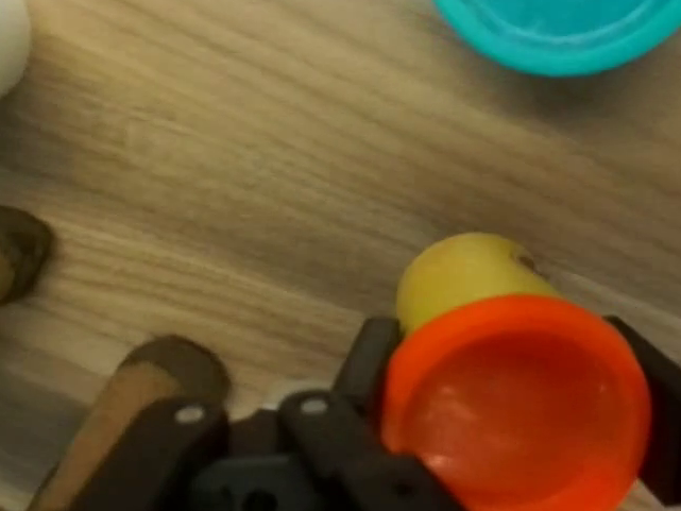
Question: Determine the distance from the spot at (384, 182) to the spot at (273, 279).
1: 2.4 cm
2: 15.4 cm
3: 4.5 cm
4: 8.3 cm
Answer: 3

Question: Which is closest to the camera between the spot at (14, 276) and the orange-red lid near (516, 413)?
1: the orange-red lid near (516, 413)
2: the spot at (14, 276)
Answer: 1

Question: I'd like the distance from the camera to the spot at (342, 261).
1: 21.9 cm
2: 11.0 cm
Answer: 1

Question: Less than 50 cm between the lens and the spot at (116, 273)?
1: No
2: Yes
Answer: 2

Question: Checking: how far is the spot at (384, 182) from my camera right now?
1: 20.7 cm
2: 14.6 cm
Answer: 1

